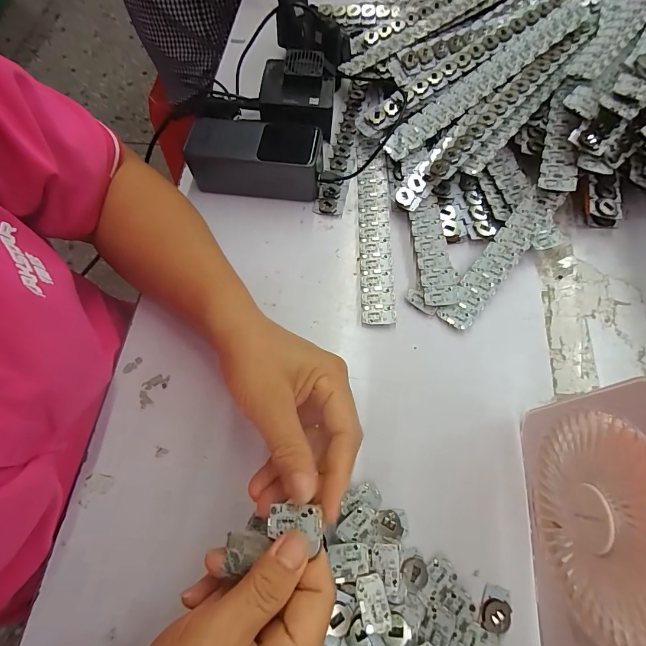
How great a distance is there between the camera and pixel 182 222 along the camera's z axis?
11.48 inches

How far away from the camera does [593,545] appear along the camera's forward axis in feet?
0.63

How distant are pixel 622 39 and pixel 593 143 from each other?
0.13 m

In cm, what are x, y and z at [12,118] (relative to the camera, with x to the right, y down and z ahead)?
(-18.7, -12.3, 21.4)

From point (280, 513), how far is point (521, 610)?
183mm

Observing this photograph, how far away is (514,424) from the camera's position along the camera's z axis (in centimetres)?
28.4

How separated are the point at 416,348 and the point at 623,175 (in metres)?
0.27

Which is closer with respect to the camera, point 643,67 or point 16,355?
point 16,355

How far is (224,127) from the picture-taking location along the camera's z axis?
1.153ft

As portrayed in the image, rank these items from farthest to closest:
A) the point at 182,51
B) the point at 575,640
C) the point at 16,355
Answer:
the point at 182,51 > the point at 575,640 > the point at 16,355

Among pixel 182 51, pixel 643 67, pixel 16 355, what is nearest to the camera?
pixel 16 355

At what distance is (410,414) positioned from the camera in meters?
0.29

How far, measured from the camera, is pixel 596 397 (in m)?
0.20

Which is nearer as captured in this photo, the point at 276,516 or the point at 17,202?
the point at 276,516

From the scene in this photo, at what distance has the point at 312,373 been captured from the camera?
21.8 centimetres

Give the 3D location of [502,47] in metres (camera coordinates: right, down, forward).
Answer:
(0.188, -0.287, 0.371)

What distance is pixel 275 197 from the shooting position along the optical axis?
1.223 feet

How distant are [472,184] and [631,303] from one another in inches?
7.11

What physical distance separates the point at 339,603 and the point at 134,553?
14.9 centimetres

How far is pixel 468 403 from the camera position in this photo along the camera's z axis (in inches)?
11.39

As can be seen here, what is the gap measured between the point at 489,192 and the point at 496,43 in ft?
0.54

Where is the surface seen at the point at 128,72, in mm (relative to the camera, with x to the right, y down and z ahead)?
(-943, -1212, 1725)

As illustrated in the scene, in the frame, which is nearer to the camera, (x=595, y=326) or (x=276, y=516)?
(x=276, y=516)
